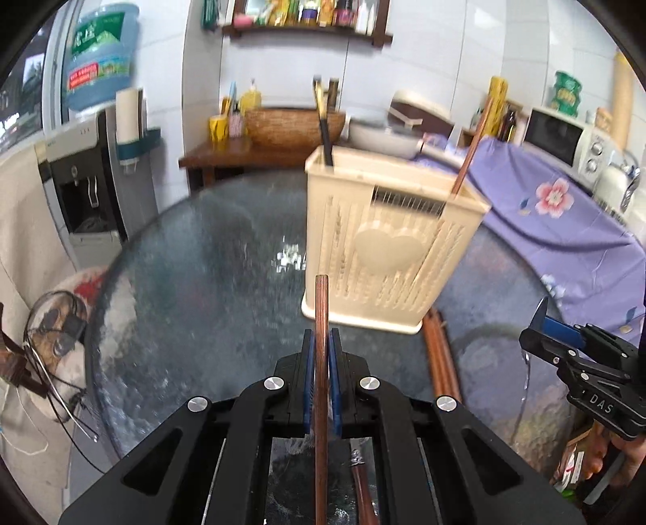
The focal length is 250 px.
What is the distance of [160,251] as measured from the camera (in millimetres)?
311

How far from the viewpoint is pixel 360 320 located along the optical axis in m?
0.251

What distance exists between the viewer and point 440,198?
15.2 centimetres

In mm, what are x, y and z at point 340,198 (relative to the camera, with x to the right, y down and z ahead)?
(13, -50, 167)

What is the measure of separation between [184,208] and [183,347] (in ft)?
1.015

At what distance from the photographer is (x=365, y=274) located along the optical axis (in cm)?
20.9

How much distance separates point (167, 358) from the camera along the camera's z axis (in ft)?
0.638

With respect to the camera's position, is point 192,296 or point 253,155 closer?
point 192,296

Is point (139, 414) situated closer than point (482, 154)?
Yes

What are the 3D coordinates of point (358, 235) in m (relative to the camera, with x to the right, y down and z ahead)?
(0.027, -0.027, 0.184)

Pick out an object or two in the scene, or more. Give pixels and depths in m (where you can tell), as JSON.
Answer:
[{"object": "cream utensil holder", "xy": [383, 259], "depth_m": 0.195}, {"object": "glass table", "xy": [210, 283]}, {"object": "brown chopstick", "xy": [321, 319], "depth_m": 0.123}]

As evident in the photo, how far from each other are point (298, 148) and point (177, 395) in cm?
79.5

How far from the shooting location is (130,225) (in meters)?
0.663

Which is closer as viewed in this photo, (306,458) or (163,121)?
(306,458)

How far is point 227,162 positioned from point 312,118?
0.311 m

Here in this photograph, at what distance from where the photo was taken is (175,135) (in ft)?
2.203

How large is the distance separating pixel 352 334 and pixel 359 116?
3.745ft

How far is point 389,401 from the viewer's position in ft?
0.208
